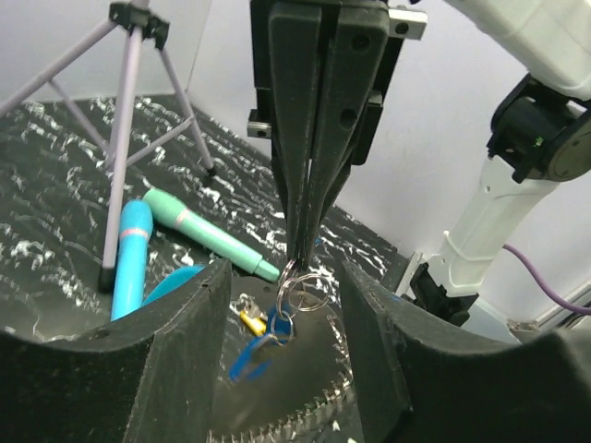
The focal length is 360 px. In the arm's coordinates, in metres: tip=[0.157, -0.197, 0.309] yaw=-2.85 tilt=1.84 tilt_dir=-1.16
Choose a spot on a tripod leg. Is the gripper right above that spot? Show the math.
Tripod leg: at (126, 96)
Going straight down, the gripper lands: below the picture
Gap right in the picture: about -0.170 m
Gap up in the picture: about 0.323 m
Picture right, in the arm's axes = (cos(yaw), sin(yaw)) = (cos(-2.85), sin(-2.85)) = (-0.958, -0.287)
Picture up, in the arm's axes = (-sin(yaw), cos(yaw)) = (0.287, -0.958)
Move = gap right * picture right + gap up * picture up = -0.170 * (-0.958, -0.287) + 0.323 * (0.287, -0.958) = (0.256, -0.261) m
Target = tip + move = (0.157, -0.197) + (0.256, -0.261) = (0.413, -0.458) m
Length of the move = sqrt(0.256^2 + (-0.261)^2) = 0.366 m
Lined up (within 0.02 m)? 0.366 >= 0.02, so no
